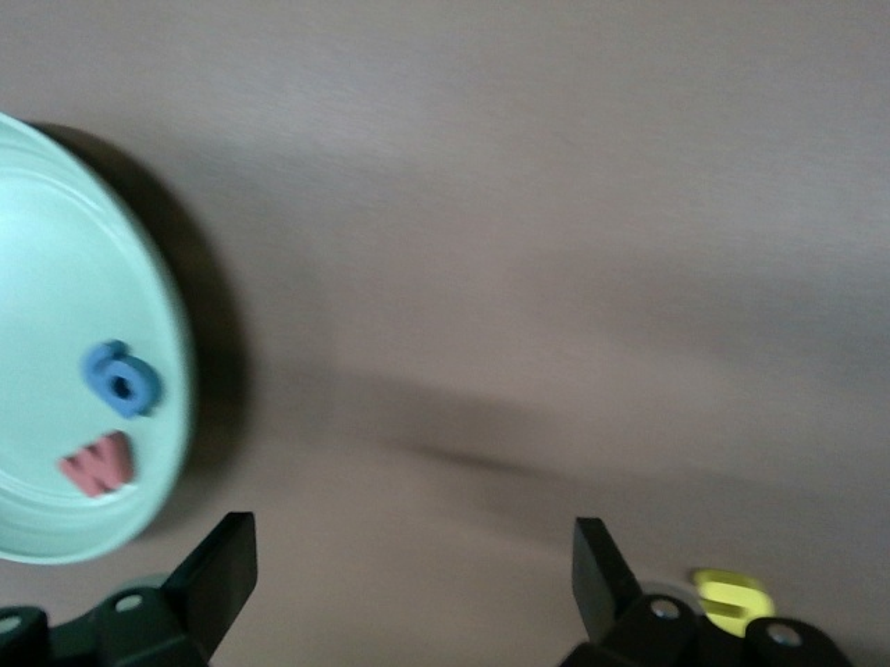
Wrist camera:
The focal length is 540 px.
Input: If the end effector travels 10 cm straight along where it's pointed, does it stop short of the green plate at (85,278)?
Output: no
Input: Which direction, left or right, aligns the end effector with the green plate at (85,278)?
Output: Left, no doubt.
